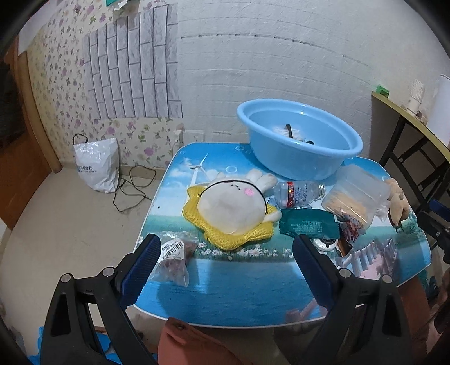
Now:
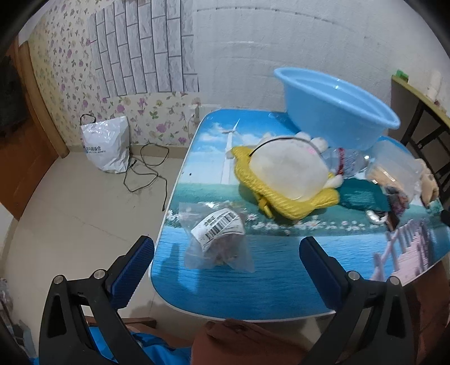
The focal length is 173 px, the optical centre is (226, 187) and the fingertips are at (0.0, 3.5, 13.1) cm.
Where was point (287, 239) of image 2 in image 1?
[229, 264]
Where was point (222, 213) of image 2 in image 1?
[174, 242]
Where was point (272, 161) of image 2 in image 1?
[210, 204]
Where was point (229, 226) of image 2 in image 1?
[176, 252]
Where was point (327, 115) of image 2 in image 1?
[281, 151]
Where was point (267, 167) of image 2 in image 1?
[206, 208]
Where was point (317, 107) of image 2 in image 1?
[272, 144]
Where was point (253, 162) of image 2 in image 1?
[198, 203]
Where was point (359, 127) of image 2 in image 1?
[315, 159]
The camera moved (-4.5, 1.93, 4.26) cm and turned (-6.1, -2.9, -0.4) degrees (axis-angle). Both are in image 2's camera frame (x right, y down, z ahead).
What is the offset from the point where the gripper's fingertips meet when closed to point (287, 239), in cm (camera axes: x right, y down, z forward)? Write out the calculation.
In image 1: (229, 264)
Lens distortion: too large to triangulate
Depth ≈ 15.0 cm
Right of the camera ≈ 5.8 cm
Down from the camera ≈ 4.9 cm
From the fingertips = (right, down, depth) - fingertips = (5.8, 4.9, 15.0) - (0.0, 3.5, 13.1) = (5.8, 1.4, 1.9) cm
Between the fingers? no
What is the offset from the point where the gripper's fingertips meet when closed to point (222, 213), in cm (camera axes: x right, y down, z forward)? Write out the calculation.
In image 1: (174, 242)
Lens distortion: too large to triangulate
Depth ≈ 14.4 cm
Right of the camera = (x - centre x) * depth / focal length = (222 - 226) * 14.4 / 173 = -0.3 cm
Down from the camera = (y - centre y) * depth / focal length = (213 - 187) * 14.4 / 173 = 2.2 cm
From the fingertips = (right, down, depth) - fingertips = (-0.3, 2.2, 14.4) - (0.0, 3.5, 13.1) = (-0.3, -1.3, 1.3) cm
Between the fingers? no
